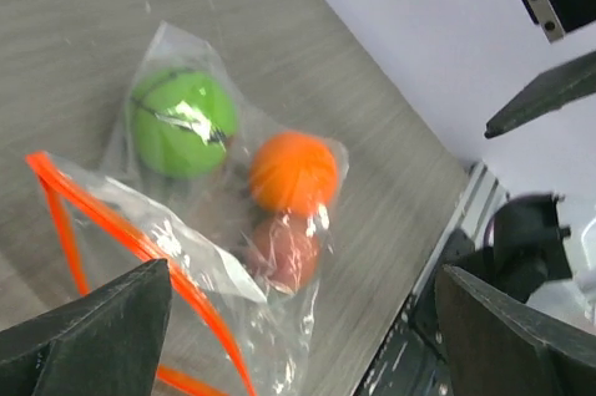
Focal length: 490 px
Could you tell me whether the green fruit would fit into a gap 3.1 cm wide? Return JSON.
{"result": false}

